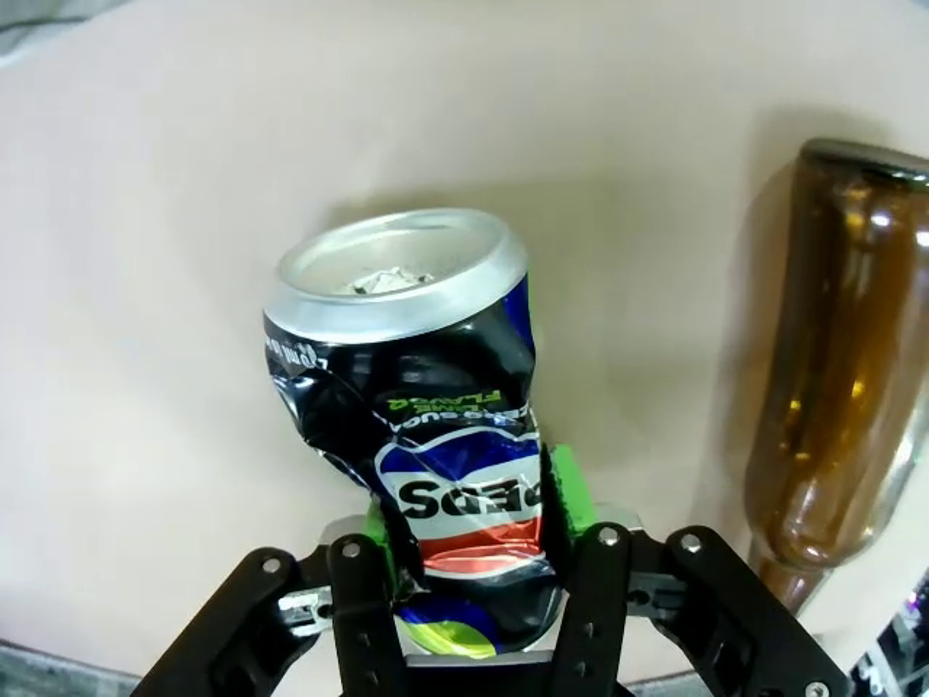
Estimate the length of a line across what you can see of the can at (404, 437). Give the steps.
Actual span ≈ 4.3 cm
Edges: (311, 446), (535, 425)
Apparent span = √((535 - 311)² + (446 - 425)²) = 225 px
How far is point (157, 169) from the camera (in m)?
0.110
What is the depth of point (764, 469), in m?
0.135
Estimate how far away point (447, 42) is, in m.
0.100
